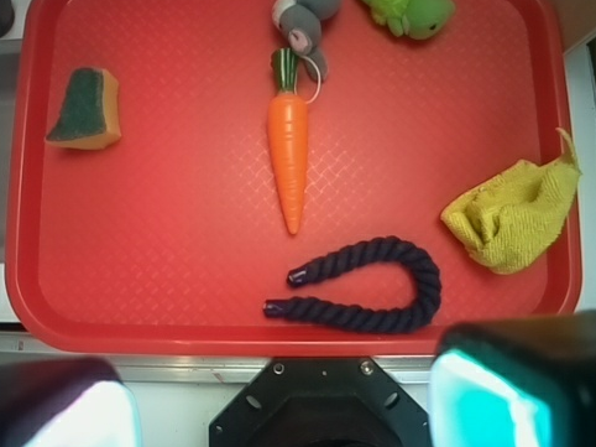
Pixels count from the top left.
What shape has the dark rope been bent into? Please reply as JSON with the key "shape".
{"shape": "U"}
Report the point-to-point distance between the red tray at (161,296) and the green sponge at (87,110). I need it in cm. Just the number.
13.8
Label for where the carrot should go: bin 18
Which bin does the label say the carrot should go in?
Bin 18
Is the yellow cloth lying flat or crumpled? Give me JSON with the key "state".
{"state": "crumpled"}
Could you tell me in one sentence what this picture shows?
A red tray seen from above holds a toy carrot, a sponge, a yellow cloth, a dark rope and a couple of soft-looking toys, with parts of a gripper at the bottom edge.
